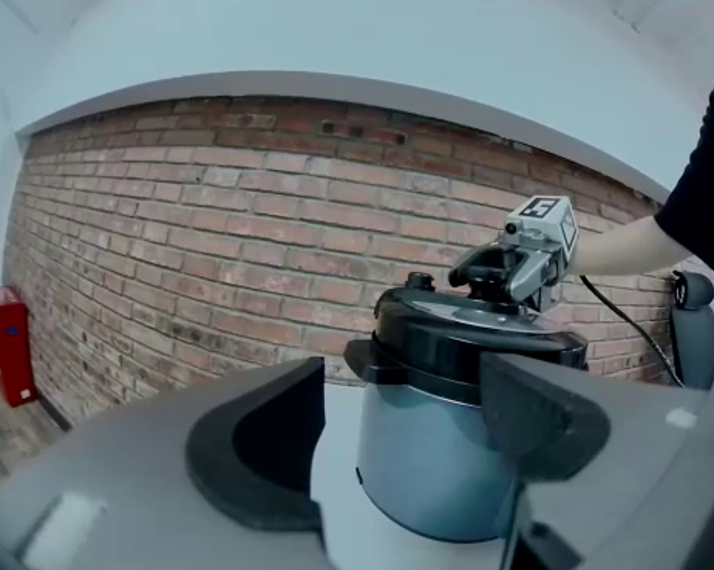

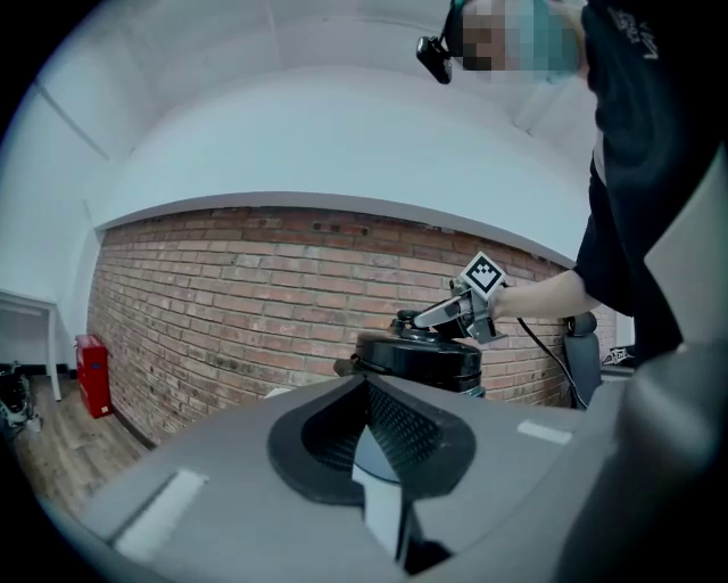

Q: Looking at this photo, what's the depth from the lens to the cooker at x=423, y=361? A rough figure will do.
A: The camera is 0.21 m from the cooker at x=423, y=361.
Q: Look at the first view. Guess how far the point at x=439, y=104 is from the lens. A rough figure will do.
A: 0.41 m from the camera.
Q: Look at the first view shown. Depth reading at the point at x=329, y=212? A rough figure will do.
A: Approximately 0.54 m.
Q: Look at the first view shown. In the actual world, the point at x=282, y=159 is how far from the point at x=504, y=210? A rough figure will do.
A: I'd say 0.60 m.
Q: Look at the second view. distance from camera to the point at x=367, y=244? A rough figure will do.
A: Estimated at 0.66 m.
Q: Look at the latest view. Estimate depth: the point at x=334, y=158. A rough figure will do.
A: Close to 0.56 m.
